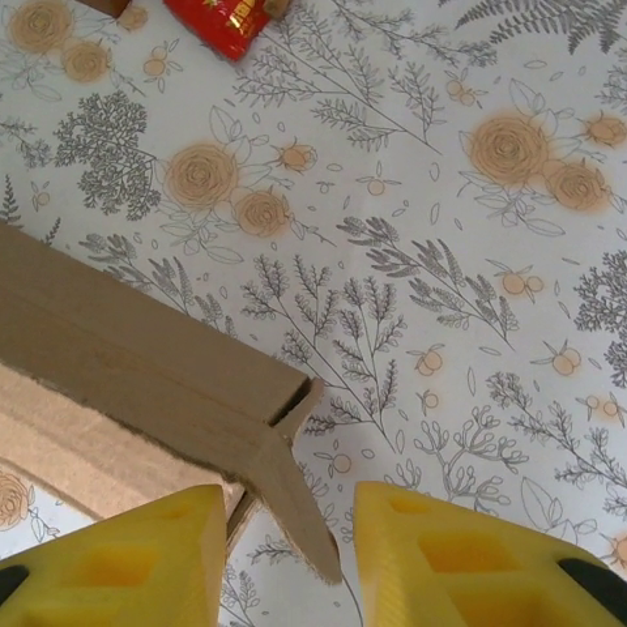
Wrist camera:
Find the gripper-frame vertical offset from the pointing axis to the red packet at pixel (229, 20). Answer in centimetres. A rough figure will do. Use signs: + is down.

-10

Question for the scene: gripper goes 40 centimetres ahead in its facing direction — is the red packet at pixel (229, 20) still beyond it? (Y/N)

N

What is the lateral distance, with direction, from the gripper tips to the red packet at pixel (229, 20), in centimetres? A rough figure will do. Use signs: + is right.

-3

